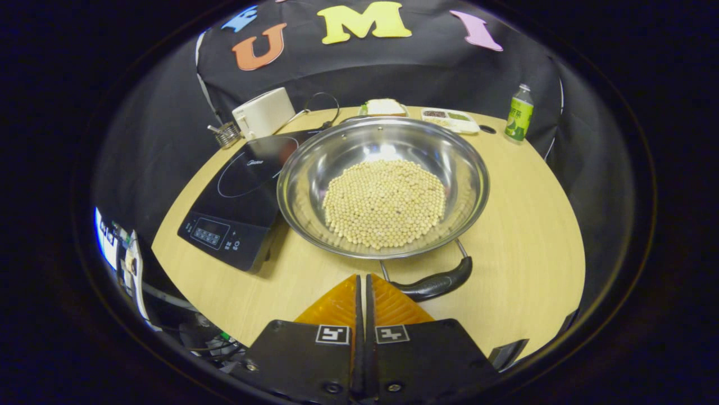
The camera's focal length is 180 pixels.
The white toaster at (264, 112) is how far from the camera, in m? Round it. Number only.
0.45
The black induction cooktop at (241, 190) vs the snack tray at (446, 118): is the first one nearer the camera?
yes
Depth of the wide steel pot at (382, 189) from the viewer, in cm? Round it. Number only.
27
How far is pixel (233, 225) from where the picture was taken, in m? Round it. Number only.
0.22
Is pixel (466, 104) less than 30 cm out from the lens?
no
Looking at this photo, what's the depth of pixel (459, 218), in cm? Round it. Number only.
20
